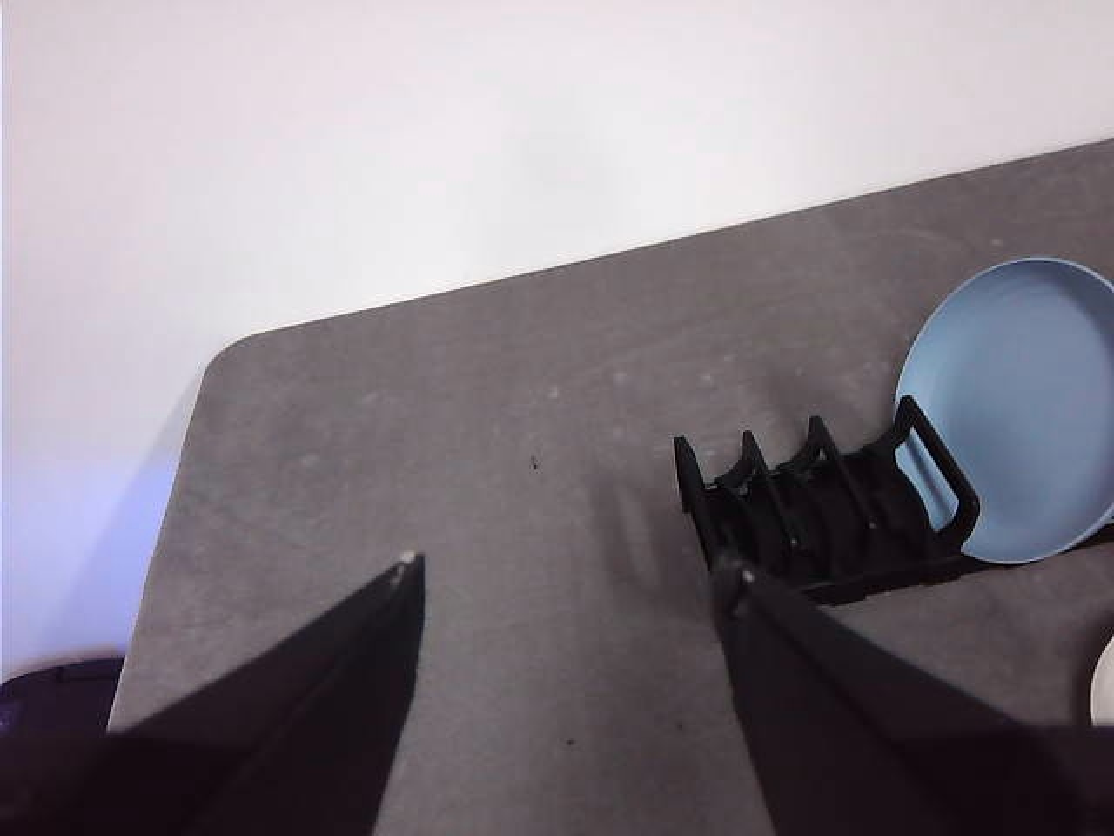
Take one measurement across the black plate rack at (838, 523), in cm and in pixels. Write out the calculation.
Physical size ≈ 17.7 cm
Opposite edges: (697, 531), (968, 482)
Size in pixels = √((968 − 697)² + (531 − 482)²) = 275 px
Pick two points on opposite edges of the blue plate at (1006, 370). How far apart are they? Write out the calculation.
Physical size ≈ 19.8 cm
Opposite edges: (1006, 263), (1006, 563)
Size in pixels = 563 − 263 = 300 px
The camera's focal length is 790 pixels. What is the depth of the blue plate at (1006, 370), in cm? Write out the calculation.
Distance = focal length × physical size ÷ size in pixels = 790 × 19.8 ÷ 300 = 52.1 cm
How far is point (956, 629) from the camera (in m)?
0.531
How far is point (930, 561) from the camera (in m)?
0.543
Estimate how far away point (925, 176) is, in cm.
88.3
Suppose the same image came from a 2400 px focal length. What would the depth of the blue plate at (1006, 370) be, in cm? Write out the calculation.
Distance = focal length × physical size ÷ size in pixels = 2400 × 19.8 ÷ 300 = 158.4 cm
